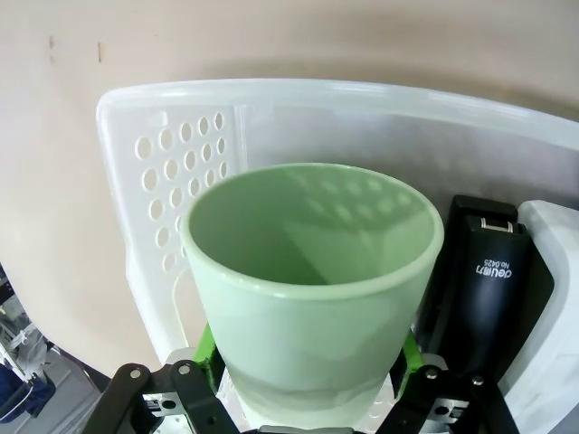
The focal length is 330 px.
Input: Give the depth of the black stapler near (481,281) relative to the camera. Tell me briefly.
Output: The camera is 0.111 m from the black stapler near (481,281).
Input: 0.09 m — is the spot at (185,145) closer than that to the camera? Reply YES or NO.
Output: NO
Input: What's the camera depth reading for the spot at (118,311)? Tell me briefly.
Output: Around 0.285 m.
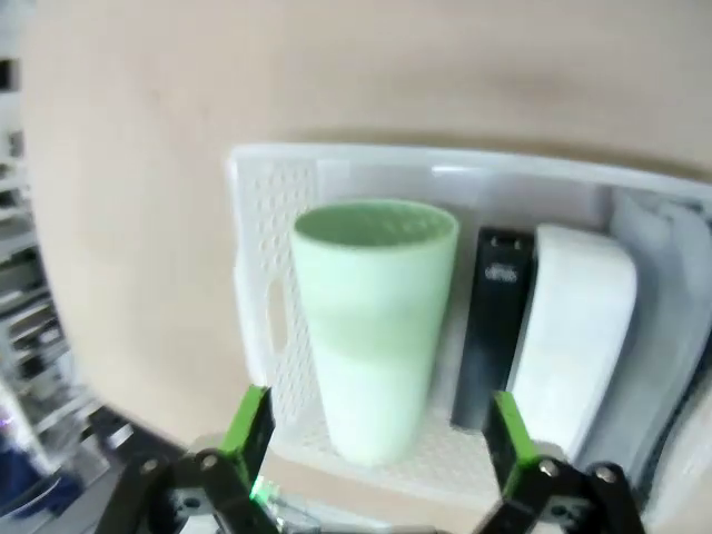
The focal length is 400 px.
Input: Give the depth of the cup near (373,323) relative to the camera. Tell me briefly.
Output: The camera is 0.188 m from the cup near (373,323).
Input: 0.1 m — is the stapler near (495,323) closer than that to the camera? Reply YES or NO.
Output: NO
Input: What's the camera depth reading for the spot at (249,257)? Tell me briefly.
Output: Around 0.216 m.
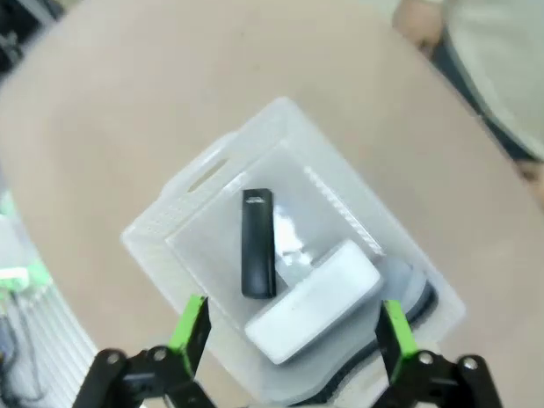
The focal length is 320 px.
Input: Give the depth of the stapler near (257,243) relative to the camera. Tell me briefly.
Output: The camera is 0.313 m from the stapler near (257,243).
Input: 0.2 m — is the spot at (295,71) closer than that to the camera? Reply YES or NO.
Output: NO
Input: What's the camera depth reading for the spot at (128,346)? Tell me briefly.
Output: Around 0.351 m.
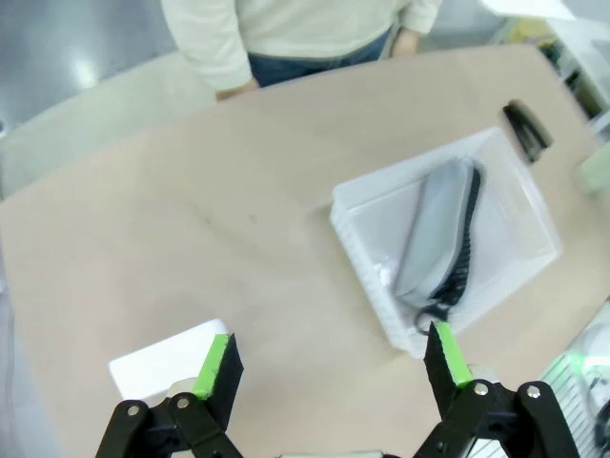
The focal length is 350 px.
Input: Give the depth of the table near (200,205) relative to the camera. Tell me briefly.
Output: The camera is 0.435 m from the table near (200,205).
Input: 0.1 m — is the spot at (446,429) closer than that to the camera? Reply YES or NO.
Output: YES
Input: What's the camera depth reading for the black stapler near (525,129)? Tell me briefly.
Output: Around 0.529 m.
